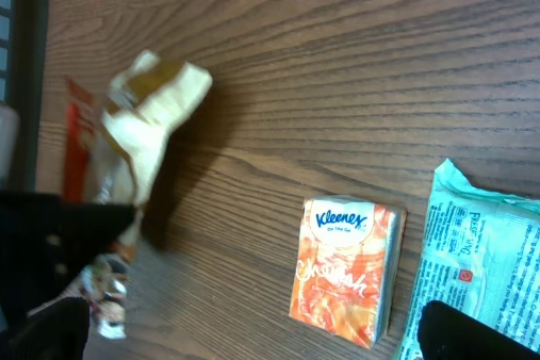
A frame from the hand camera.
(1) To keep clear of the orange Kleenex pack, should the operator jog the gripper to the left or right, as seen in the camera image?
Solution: Left.
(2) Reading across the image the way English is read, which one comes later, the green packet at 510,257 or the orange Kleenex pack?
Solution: The green packet.
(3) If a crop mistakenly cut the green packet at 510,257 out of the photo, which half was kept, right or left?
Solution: Left.
